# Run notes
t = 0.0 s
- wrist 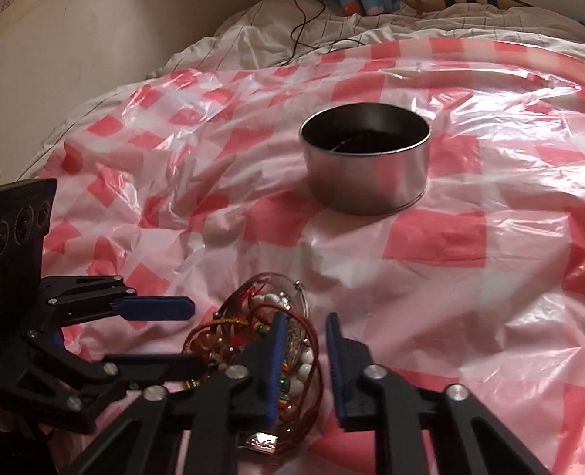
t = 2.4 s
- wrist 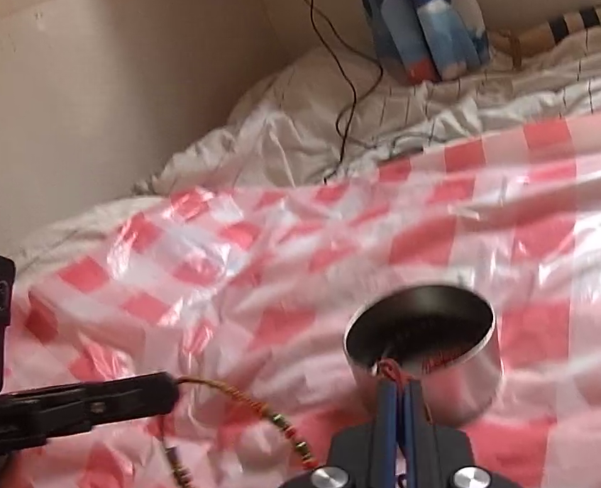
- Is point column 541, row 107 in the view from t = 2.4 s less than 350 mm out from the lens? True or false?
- False.
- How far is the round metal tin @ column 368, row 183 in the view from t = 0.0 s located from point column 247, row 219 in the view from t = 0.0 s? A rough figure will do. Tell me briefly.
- Around 96 mm, point to point.
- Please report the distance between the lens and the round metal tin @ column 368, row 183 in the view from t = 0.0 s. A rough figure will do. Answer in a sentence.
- The camera is 165 mm from the round metal tin @ column 368, row 183 in the view from t = 0.0 s.
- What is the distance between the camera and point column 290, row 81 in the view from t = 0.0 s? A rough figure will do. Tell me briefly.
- Somewhere near 463 mm.
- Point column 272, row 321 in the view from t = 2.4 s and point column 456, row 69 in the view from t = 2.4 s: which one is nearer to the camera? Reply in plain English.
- Should be point column 272, row 321 in the view from t = 2.4 s.
